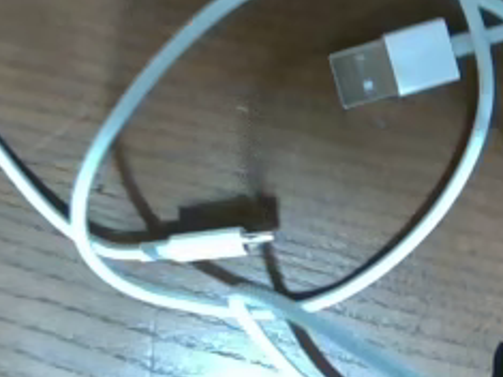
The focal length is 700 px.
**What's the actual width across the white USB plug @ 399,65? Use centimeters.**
1.4cm

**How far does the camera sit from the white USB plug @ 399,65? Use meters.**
0.152m

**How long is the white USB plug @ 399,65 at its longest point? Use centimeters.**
2.5cm

